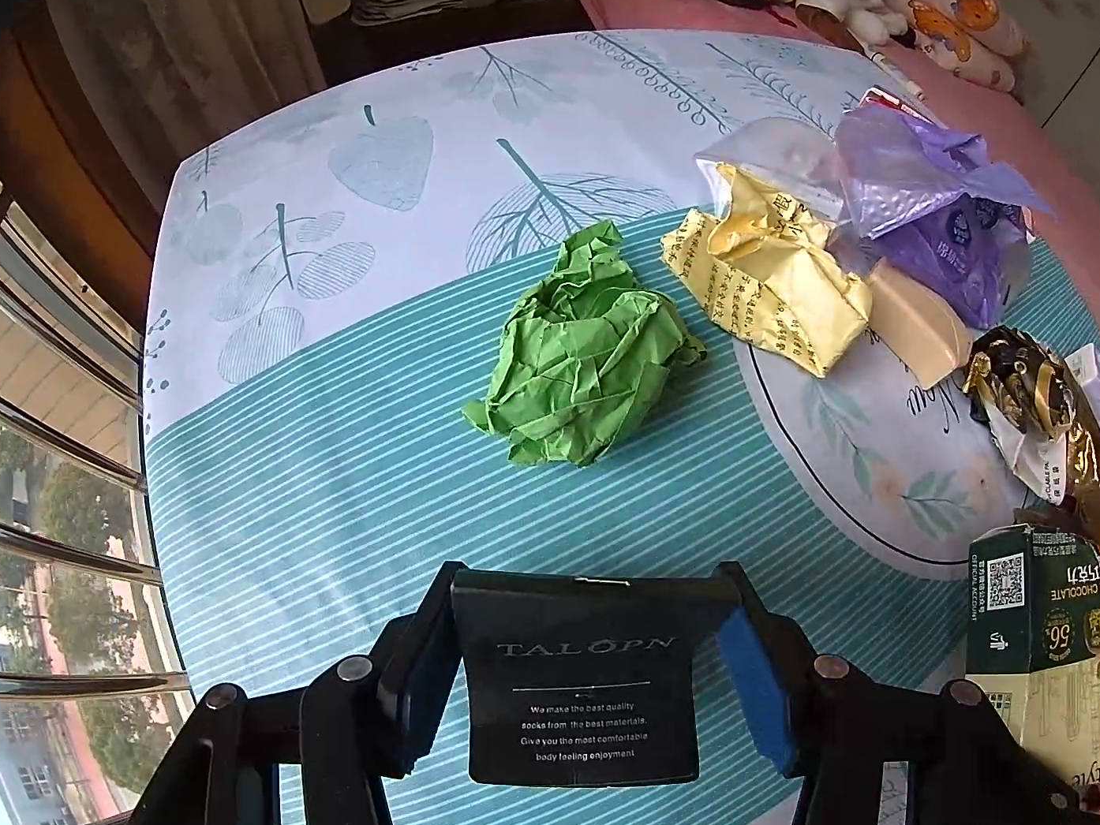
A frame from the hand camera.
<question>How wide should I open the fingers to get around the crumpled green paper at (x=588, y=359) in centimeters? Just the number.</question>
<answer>6.1</answer>
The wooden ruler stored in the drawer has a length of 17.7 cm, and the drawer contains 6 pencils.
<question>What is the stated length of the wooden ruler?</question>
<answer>17.7 cm</answer>
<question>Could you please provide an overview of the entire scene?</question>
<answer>A table beside a window is covered with a white and teal cloth decorated with leaf designs and stripes. Crumpled green paper lies near the middle, while a yellow wrapper, purple plastic packaging and a chocolate box are on the right. In the foreground, a black gripper with blue inner pads is positioned around a black card bearing white text.</answer>
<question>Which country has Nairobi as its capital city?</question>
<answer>Nairobi is the capital city of Kenya.</answer>
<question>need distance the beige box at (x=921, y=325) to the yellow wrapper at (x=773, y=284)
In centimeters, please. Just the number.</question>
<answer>7.7</answer>
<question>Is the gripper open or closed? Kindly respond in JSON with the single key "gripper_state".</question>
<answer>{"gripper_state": "closed on an object"}</answer>
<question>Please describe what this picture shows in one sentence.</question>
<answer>A two-jawed gripper holds a black card with printed text above a patterned tablecloth on which crumpled paper, wrappers and packaging are lying.</answer>
